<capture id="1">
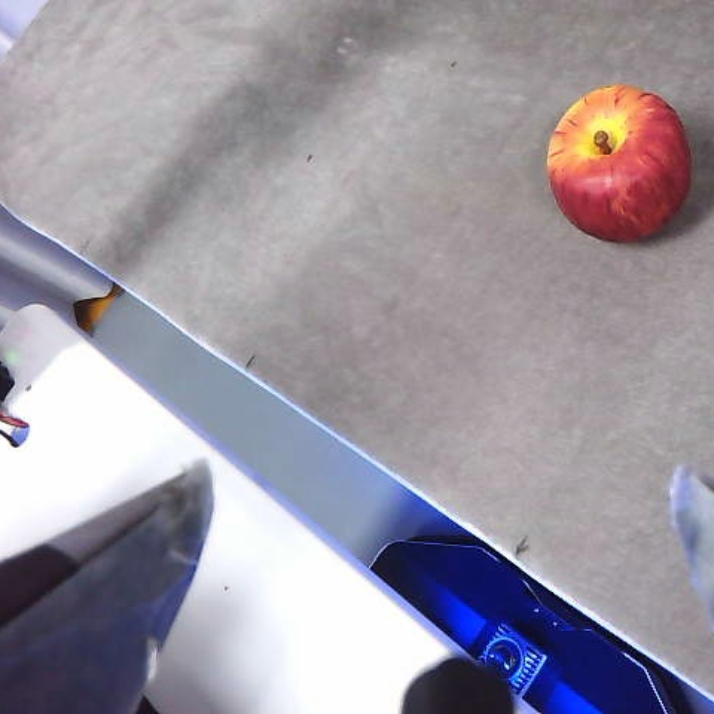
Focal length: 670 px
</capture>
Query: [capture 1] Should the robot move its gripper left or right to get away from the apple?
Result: left
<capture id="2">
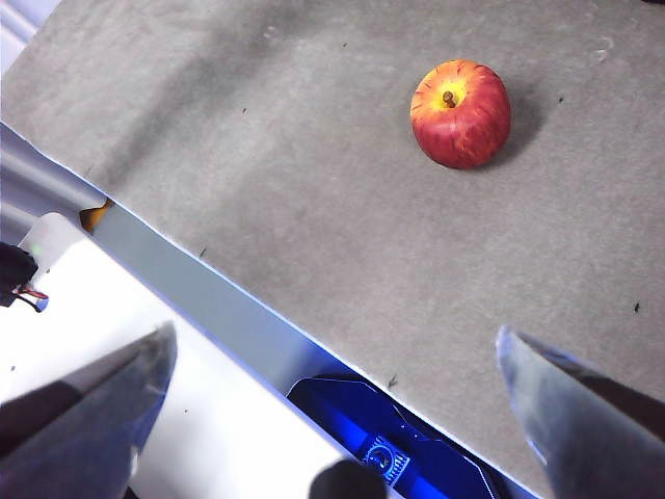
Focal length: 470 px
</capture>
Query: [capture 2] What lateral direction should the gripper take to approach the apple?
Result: right
